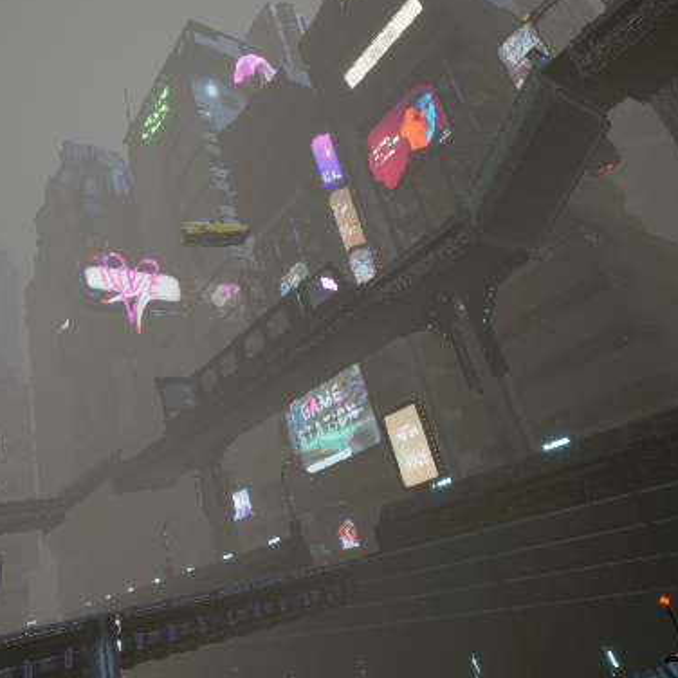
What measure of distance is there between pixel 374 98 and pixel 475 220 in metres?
24.5

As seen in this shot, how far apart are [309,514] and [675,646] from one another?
1483 inches

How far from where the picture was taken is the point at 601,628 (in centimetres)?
2082

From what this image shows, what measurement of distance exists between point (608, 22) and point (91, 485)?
45.1 m

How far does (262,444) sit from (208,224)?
31.1 metres

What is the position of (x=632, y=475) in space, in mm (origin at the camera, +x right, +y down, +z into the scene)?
(9344, 4435, 20634)

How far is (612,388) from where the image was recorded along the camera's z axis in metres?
32.5

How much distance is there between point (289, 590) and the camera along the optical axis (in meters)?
25.7

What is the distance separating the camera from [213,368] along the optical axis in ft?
144

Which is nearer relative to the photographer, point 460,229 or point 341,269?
point 460,229

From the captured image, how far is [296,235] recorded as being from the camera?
48716mm

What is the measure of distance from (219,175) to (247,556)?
4997 cm

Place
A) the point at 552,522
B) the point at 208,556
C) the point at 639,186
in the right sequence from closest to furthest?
the point at 552,522 → the point at 208,556 → the point at 639,186

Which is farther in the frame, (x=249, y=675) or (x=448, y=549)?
(x=249, y=675)

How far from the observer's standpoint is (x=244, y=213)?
56865mm

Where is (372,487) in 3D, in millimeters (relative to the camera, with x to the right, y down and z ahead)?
(2175, 11164, 44426)

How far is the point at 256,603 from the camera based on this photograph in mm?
25061

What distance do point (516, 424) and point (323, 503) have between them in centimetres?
2251

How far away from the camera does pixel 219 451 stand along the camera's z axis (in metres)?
45.1

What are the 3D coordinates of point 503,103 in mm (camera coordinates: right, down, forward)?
(10874, -16107, 41434)

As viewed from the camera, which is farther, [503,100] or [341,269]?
[341,269]

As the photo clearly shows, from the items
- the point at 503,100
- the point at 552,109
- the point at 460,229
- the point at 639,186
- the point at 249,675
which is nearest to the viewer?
the point at 552,109

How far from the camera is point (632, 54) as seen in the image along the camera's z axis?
22.8 metres
